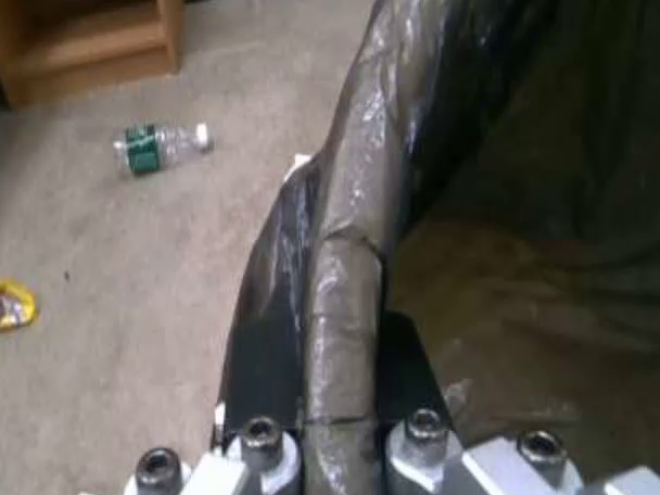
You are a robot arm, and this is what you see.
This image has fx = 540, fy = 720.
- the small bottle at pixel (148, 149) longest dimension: 16.4cm.
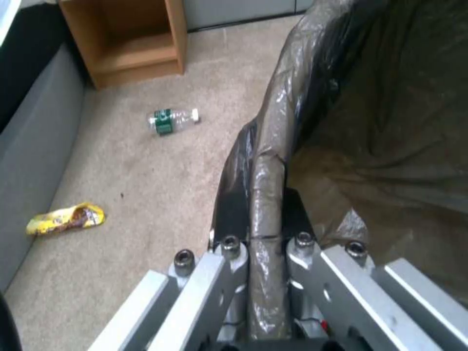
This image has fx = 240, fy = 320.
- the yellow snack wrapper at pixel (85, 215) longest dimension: 19.9cm.
